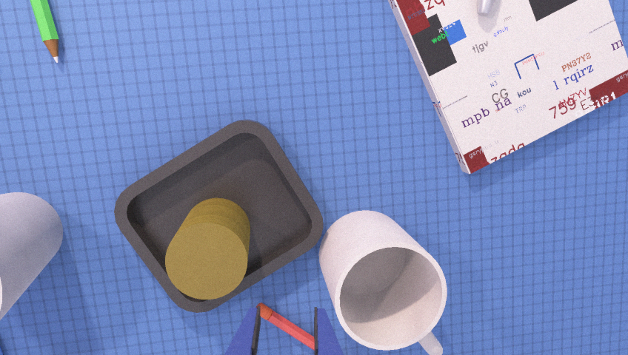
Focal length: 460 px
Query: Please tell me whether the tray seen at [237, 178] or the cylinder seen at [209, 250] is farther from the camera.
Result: tray
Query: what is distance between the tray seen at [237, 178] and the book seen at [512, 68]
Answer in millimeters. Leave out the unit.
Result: 211
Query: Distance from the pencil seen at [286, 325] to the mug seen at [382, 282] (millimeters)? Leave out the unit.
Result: 80
